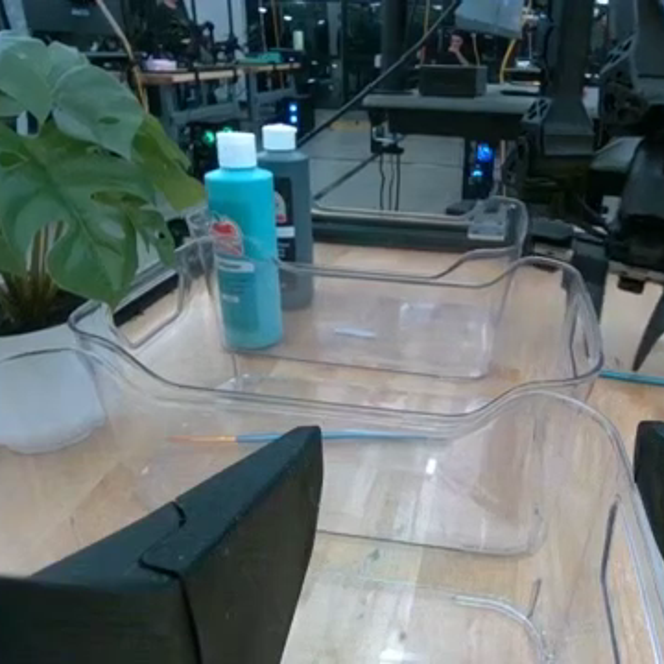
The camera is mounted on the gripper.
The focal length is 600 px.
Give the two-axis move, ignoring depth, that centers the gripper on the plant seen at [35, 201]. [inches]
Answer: Left by 7 inches, then up by 1 inch
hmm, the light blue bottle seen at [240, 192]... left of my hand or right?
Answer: Left
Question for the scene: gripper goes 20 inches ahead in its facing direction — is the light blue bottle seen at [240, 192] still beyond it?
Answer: No
